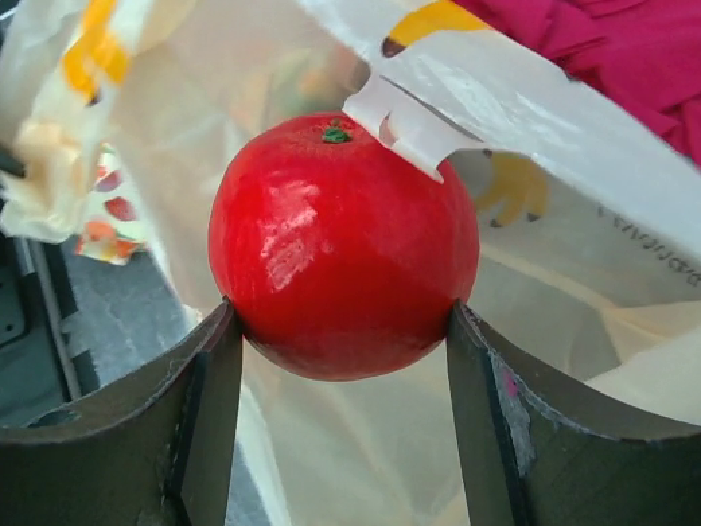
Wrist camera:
- the surface at (x=541, y=499) camera range: 7.4 centimetres
- the surface at (x=533, y=377)-the surface at (x=471, y=254) closer to camera: the surface at (x=533, y=377)
- range to the surface at (x=219, y=132): 19.2 centimetres
- camera depth of the surface at (x=663, y=101): 35.5 centimetres
- distance camera to the surface at (x=372, y=168): 12.9 centimetres
